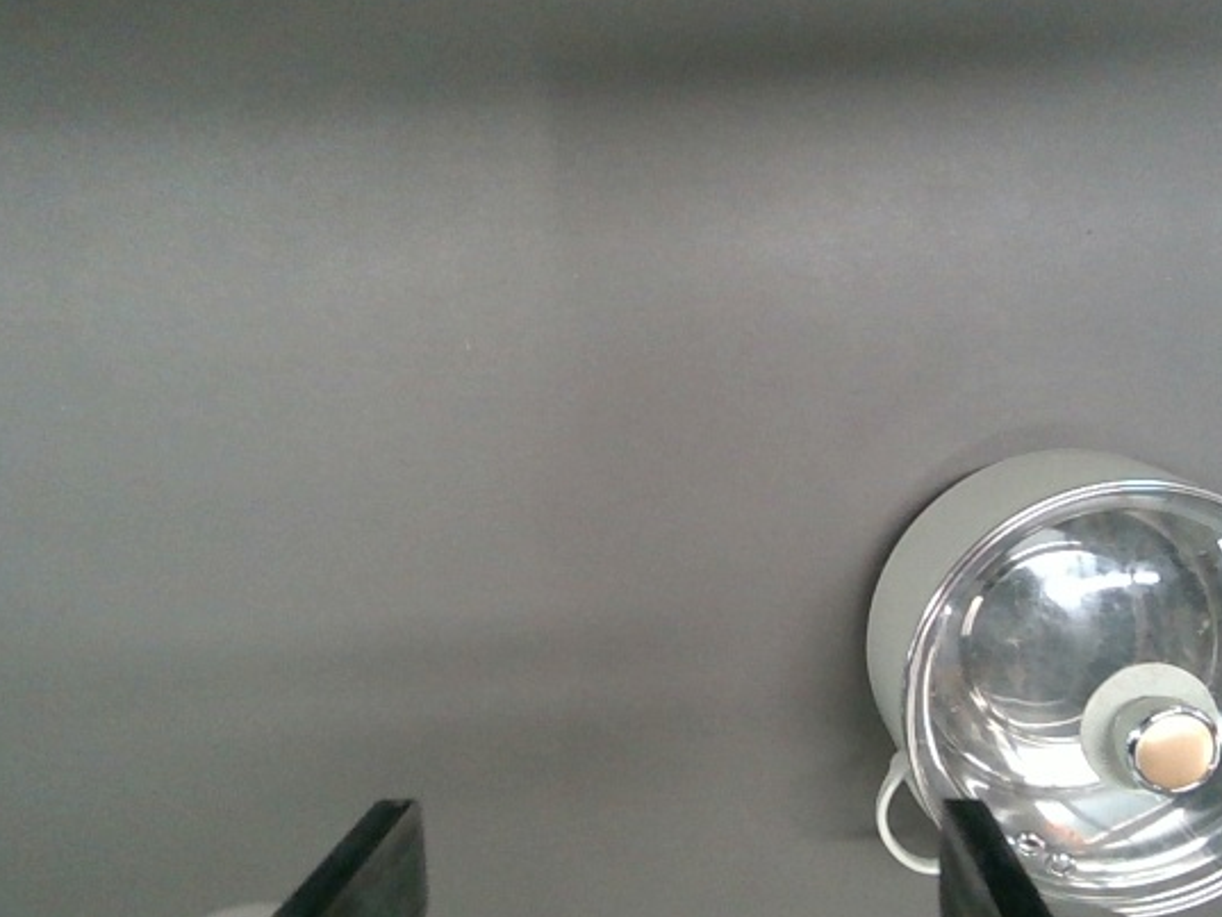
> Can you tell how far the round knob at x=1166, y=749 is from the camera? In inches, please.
16.5 in
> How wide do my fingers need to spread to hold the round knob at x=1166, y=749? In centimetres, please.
4.1 cm
